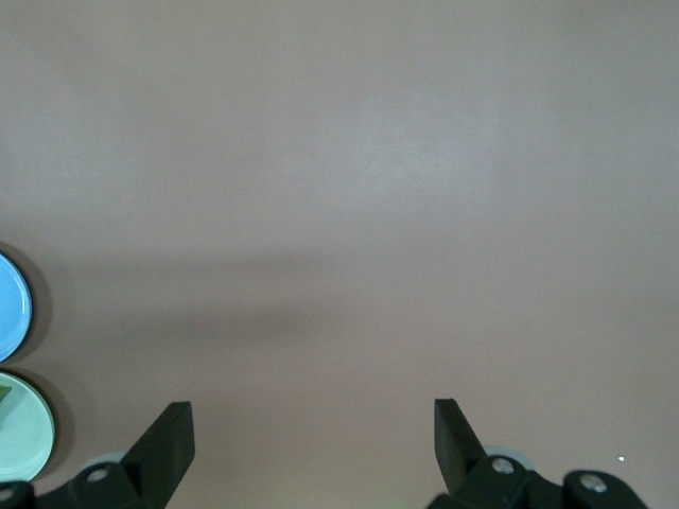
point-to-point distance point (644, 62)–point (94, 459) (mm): 1032
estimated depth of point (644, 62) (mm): 583
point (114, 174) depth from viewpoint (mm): 597
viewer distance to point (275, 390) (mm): 644
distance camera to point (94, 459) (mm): 655
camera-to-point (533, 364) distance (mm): 643
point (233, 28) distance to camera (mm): 571
